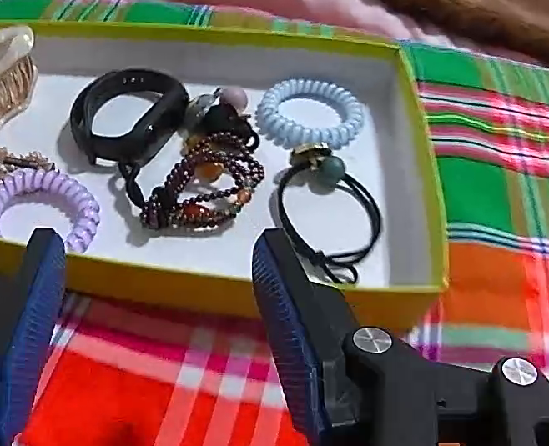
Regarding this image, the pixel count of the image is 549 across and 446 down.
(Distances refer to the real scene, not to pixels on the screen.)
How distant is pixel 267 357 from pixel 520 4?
45.4 cm

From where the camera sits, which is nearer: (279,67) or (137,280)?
(137,280)

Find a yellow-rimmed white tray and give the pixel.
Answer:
[242, 293]

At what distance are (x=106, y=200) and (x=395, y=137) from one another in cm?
14.7

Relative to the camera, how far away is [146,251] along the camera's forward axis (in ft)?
0.69

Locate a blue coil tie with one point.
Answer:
(309, 113)

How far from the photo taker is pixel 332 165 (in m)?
0.23

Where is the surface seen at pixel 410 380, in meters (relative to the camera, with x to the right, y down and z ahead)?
(0.022, 0.026, 0.078)

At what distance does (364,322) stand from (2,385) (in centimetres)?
14.4

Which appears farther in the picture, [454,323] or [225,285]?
[454,323]

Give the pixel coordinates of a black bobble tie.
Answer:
(325, 205)

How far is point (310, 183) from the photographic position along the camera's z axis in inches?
9.52

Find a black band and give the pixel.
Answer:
[129, 117]

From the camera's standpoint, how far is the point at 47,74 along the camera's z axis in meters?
0.28

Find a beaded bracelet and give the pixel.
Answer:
(200, 192)

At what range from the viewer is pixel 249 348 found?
7.60 inches

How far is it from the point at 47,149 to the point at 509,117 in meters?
0.27

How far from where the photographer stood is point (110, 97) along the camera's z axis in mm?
265

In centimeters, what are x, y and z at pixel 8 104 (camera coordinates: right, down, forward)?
(-14.3, -6.1, 24.6)

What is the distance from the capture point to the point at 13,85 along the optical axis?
0.800 ft

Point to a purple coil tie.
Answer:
(37, 209)

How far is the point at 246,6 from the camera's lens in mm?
437

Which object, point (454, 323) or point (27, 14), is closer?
point (454, 323)
